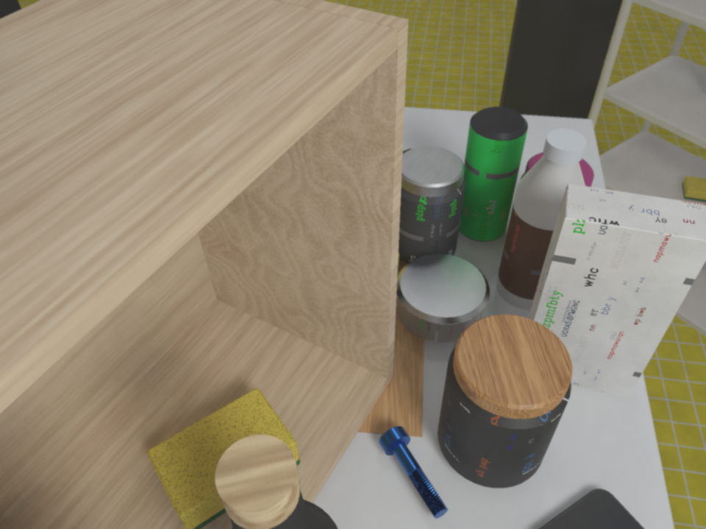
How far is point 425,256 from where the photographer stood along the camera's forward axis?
57.3 cm

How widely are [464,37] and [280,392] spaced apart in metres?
2.454

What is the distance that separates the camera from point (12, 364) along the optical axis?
0.160 m

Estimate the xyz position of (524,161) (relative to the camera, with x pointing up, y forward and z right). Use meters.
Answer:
(0.125, 0.734, 0.208)

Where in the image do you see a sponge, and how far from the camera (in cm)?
(203, 451), 43.1 cm

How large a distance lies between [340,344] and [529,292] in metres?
0.183

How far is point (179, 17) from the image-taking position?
1.006ft

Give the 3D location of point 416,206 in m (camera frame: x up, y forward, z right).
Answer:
(0.053, 0.550, 0.058)

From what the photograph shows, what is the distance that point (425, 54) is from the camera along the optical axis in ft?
8.285

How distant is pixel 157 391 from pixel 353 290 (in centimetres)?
19.2

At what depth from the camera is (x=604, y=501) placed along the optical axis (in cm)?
43.6

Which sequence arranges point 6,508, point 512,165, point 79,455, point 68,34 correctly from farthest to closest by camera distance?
point 512,165
point 79,455
point 6,508
point 68,34

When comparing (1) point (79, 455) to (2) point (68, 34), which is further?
(1) point (79, 455)

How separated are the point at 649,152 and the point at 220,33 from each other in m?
1.591

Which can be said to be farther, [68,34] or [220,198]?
[68,34]

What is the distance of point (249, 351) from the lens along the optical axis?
53.1cm

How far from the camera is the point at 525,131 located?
550mm

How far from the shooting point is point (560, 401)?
389mm
